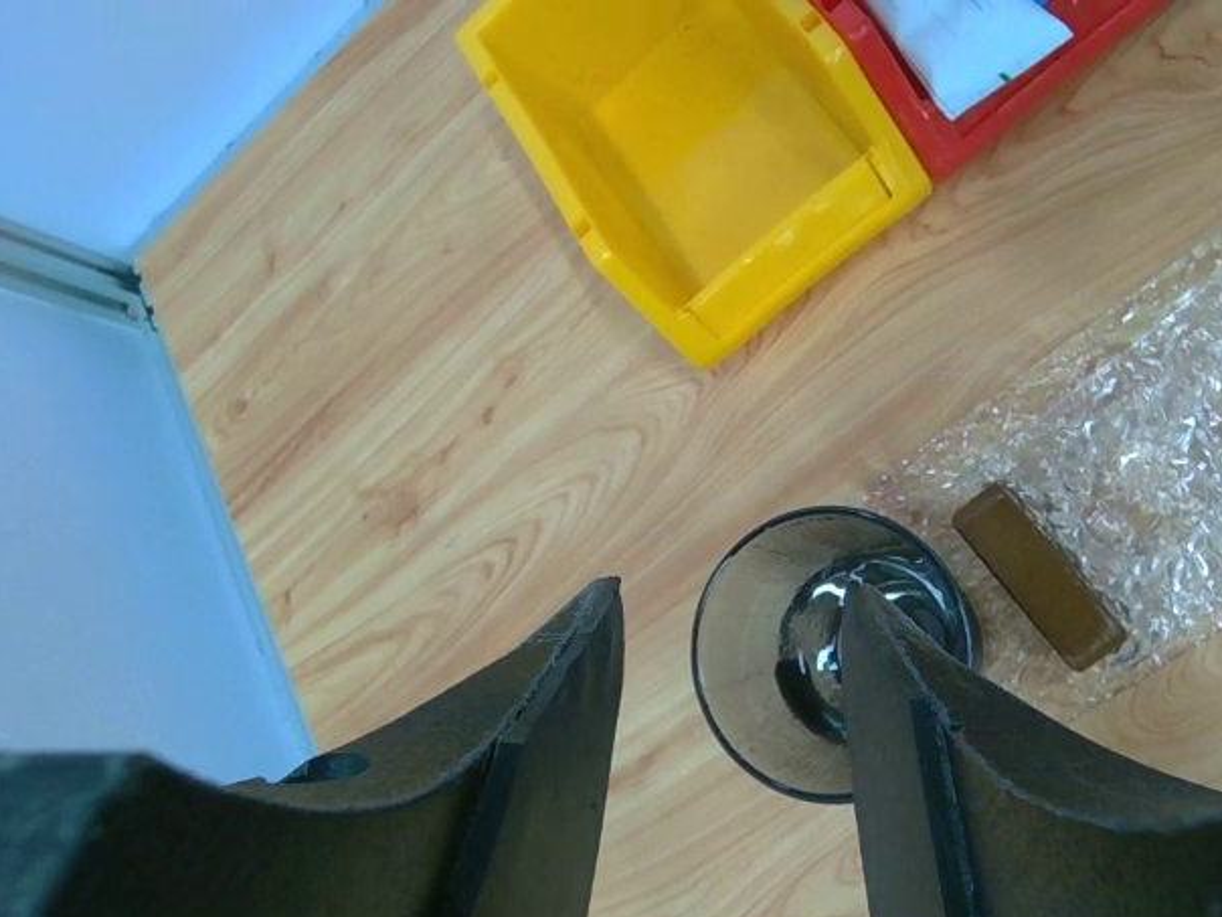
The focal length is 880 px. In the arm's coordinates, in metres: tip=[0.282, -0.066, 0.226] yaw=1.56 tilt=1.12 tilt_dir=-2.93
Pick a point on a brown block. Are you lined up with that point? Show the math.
Brown block: pixel (1034, 567)
Spot straight below the gripper: (955, 631)
Offset right in the picture ~ 0.038 m
Offset up in the picture ~ 0.016 m
Picture right, in the arm's axes = (cos(yaw), sin(yaw)) = (cos(1.56), sin(1.56)) = (0.011, 1.000)
Picture up, in the arm's axes = (-sin(yaw), cos(yaw)) = (-1.000, 0.011)
Move = offset right * picture right + offset up * picture up = 0.038 * (0.011, 1.000) + 0.016 * (-1.000, 0.011) = (-0.016, 0.038) m
New position = tip + move = (0.282, -0.066) + (-0.016, 0.038) = (0.266, -0.028) m
Length of the move = sqrt((-0.016)**2 + 0.038**2) = 0.041 m
Lined up (within 0.02 m)? 0.041 >= 0.02, so no
